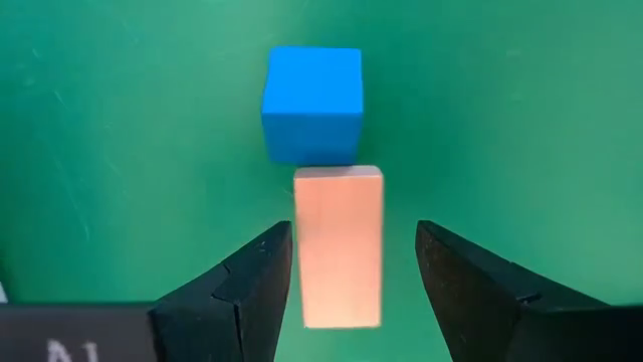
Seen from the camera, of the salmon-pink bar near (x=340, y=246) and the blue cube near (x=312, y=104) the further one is the salmon-pink bar.
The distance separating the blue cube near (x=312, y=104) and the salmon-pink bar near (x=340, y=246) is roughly 2.0 inches.
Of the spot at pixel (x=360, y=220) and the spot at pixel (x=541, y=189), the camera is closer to the spot at pixel (x=360, y=220).
